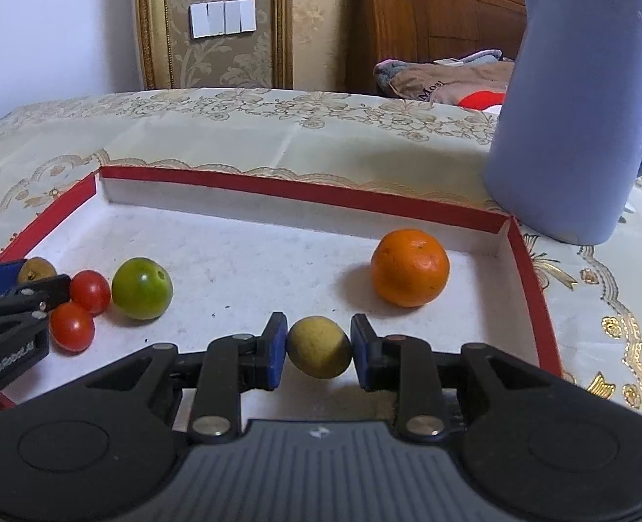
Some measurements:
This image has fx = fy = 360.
The spot at (535, 29) nearer to the lens than the spot at (534, 274)? Write 1 for yes and 0 for no.
Answer:
0
The spot at (105, 284) and the spot at (206, 100): which one is nearer to the camera? Answer in a sentence.
Answer:
The spot at (105, 284) is the nearer one.
Depth to the spot at (551, 308), please. Answer in centimetres. Answer in a sentence.
Answer:
I'd say 20.5 centimeters.
